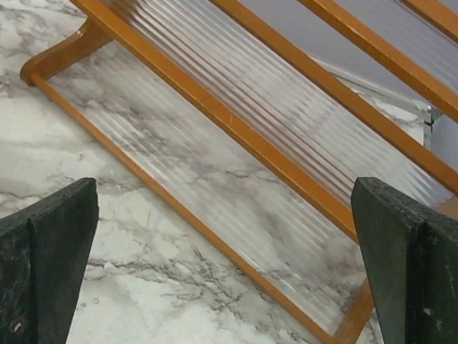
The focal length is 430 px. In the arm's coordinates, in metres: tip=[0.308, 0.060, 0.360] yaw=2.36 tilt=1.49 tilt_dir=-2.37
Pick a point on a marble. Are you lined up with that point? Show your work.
Marble: at (169, 317)
Going straight down, the gripper lands at: (139, 341)
Error right in the picture ≈ 0.028 m
Error up in the picture ≈ 0.024 m
Picture right, in the arm's axes = (cos(yaw), sin(yaw)) = (cos(2.36), sin(2.36)) = (-0.710, 0.704)
Picture up, in the arm's axes = (-sin(yaw), cos(yaw)) = (-0.704, -0.710)
Move = error right * picture right + error up * picture up = 0.028 * (-0.710, 0.704) + 0.024 * (-0.704, -0.710) = (-0.037, 0.003) m
Goal = tip + move = (0.308, 0.060) + (-0.037, 0.003) = (0.271, 0.063) m
Length of the move = sqrt((-0.037)^2 + 0.003^2) = 0.037 m
Lined up (within 0.02 m)? 0.037 >= 0.02, so no
